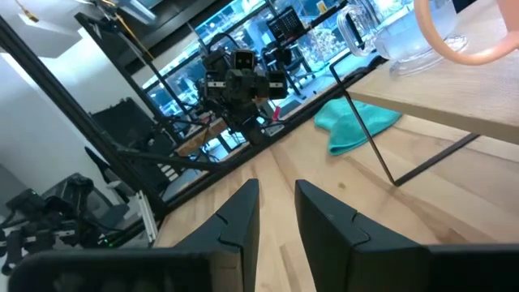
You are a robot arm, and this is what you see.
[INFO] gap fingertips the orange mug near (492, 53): 13.1 centimetres
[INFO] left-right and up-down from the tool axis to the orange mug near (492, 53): right by 11.0 centimetres; up by 5.3 centimetres
